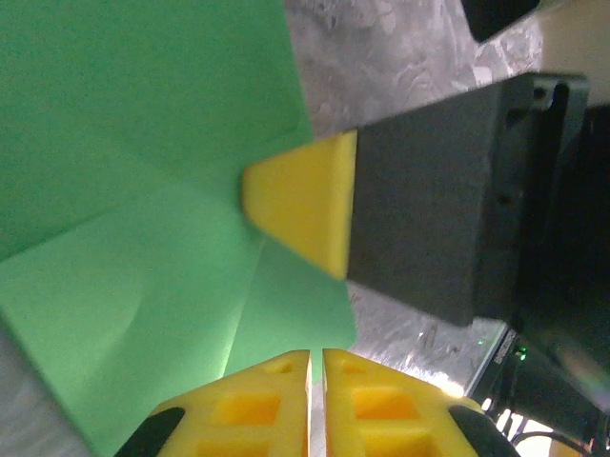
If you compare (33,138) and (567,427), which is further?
(567,427)

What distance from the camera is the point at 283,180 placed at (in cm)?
9.7

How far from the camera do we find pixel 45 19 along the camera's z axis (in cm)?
7.4

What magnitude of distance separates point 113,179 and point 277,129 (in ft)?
0.173

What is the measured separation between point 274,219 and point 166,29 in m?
0.054

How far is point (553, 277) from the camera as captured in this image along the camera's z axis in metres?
0.088

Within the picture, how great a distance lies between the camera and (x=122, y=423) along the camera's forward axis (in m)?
0.095

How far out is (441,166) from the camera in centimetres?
8.3

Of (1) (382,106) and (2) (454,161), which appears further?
(1) (382,106)

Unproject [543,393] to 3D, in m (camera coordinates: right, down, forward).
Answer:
(0.186, 0.131, 0.295)

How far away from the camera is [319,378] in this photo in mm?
151

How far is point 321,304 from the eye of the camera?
146 mm

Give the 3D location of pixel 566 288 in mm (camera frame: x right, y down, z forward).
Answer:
(58, 14, 84)

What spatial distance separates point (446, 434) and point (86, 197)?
8.5 cm

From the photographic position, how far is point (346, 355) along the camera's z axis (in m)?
0.084

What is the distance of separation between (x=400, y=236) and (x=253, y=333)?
6.3cm

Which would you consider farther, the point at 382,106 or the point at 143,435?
the point at 382,106

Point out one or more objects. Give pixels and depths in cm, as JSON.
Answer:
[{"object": "creased paper", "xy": [124, 190], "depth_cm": 8.9}]
